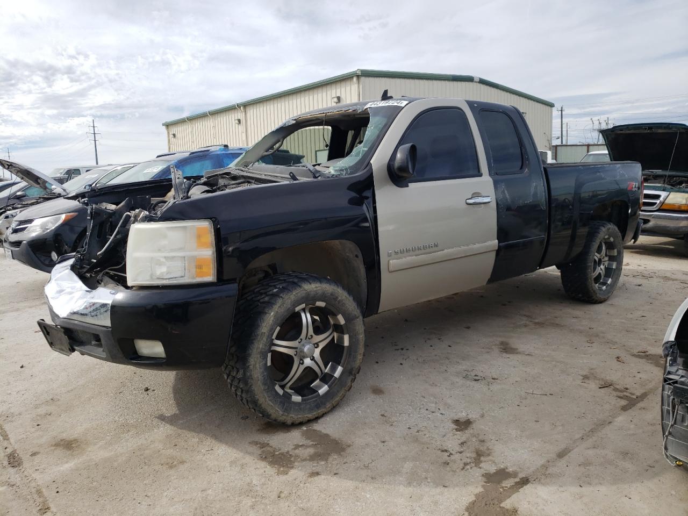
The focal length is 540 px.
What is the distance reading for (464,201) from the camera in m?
3.77

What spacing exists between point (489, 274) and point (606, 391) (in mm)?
1161

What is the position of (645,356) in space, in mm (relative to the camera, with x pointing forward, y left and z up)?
(3957, -2199, -716)

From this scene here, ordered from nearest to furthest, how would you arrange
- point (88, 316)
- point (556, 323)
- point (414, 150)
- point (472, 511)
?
point (472, 511), point (88, 316), point (414, 150), point (556, 323)

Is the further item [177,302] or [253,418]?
[253,418]

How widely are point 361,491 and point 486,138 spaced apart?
2742 millimetres

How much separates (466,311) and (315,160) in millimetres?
2078

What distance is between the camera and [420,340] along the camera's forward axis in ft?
14.4

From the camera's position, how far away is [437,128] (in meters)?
3.77

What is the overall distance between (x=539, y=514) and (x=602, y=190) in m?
3.65

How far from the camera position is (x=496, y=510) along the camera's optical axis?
7.32 ft

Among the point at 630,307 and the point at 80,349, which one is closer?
the point at 80,349

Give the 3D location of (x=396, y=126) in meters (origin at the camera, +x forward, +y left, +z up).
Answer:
(3.52, -0.34, 0.86)

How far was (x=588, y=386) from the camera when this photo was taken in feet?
11.3

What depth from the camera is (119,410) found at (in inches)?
129

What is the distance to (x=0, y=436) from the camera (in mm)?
3012

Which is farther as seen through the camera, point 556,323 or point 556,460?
point 556,323

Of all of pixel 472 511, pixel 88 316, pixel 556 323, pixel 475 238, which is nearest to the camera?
pixel 472 511

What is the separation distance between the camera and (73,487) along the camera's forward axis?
98.1 inches

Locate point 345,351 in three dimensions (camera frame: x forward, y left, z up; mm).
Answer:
(3111, -11, -535)

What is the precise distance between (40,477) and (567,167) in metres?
4.41

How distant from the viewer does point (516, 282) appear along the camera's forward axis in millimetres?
6465

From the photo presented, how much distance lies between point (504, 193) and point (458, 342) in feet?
3.99
